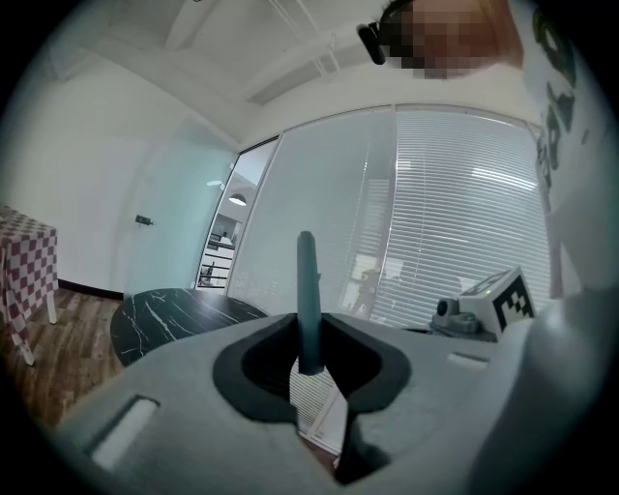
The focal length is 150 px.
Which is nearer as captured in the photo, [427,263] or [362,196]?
[427,263]

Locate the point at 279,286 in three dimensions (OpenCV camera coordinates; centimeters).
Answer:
(-19.9, 26.5, 91.5)

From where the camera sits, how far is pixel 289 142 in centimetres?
127.7

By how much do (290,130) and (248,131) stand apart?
1.090 metres

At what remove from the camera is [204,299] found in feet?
2.519

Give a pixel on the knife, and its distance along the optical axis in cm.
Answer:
[308, 295], 10.6 cm

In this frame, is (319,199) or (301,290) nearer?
(301,290)

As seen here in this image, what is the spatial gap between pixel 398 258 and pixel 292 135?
1.493 m

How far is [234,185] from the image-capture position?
2894 mm

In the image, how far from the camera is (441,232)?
0.545 m

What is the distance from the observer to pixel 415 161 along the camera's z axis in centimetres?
66.5

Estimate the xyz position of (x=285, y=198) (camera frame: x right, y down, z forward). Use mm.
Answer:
(-184, -361, 1084)

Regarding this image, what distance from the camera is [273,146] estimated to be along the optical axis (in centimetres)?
157.4

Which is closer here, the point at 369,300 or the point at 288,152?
the point at 369,300

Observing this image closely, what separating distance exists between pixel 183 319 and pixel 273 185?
3.780 feet

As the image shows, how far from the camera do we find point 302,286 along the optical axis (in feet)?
0.361

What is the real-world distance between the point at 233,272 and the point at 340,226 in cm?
99.2

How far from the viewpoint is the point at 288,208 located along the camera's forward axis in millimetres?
1042
